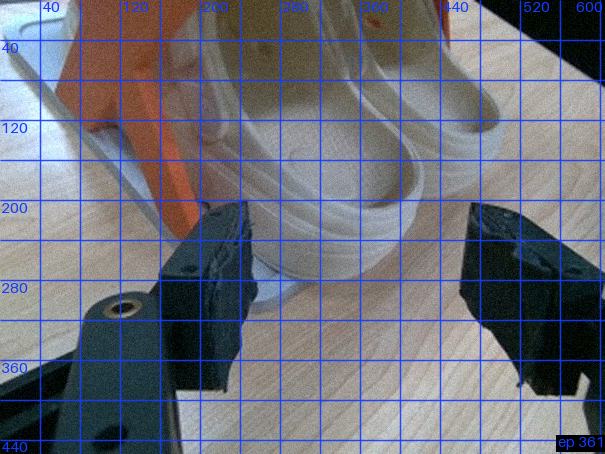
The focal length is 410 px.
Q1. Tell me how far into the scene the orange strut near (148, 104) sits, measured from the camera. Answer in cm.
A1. The z-distance from the camera to the orange strut near (148, 104) is 16.0 cm.

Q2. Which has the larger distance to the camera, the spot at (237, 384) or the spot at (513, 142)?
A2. Of the spot at (237, 384) and the spot at (513, 142), the more distant from the viewpoint is the spot at (513, 142).

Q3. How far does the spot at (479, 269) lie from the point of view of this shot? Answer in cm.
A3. The spot at (479, 269) appears at a camera distance of 9.3 cm.

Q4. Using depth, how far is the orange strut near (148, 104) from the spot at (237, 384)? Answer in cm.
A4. The estimated distance from the spot at (237, 384) to the orange strut near (148, 104) is 12.1 cm.

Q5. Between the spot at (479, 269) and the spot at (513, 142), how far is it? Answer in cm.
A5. A straight line from the spot at (513, 142) to the spot at (479, 269) would be 31.0 cm long.

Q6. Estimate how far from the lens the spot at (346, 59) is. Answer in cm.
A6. From where the picture was taken, the spot at (346, 59) is about 22.8 cm away.

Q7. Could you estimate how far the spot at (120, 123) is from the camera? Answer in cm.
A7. Relative to the camera, the spot at (120, 123) sits at a depth of 23.0 cm.

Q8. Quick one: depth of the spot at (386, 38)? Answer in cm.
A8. The spot at (386, 38) is at a depth of 28.9 cm.

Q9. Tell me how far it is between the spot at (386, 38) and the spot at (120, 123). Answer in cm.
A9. A string stretched from the spot at (386, 38) to the spot at (120, 123) would measure 18.8 cm.

